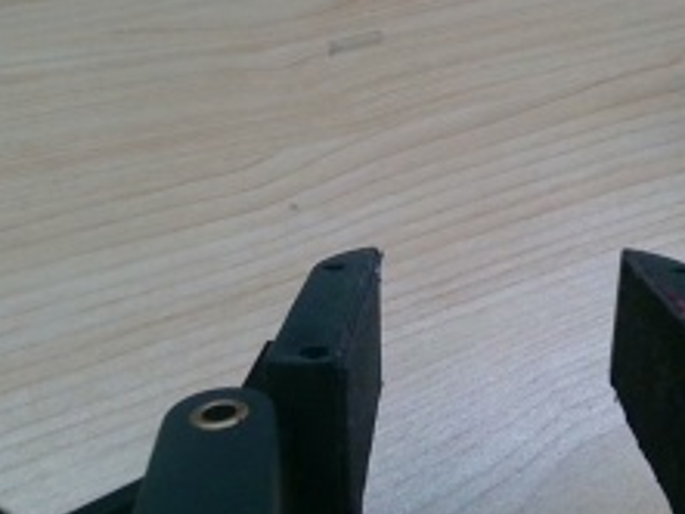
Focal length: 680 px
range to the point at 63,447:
14.5 centimeters
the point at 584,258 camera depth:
17.2 centimeters
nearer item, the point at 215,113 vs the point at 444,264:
the point at 444,264
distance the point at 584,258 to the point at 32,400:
13.4 centimeters
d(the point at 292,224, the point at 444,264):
4.4 centimeters
